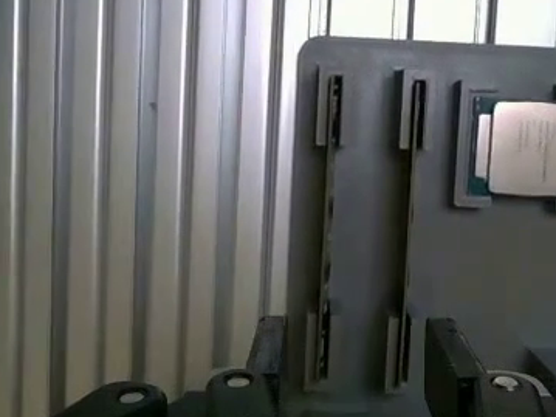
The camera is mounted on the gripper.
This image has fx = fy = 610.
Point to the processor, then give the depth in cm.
(525,148), 27 cm

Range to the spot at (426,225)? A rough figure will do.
It's about 29 cm away.

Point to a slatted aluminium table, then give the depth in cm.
(92,152), 29 cm

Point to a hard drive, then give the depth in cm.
There isn't a hard drive in this view.

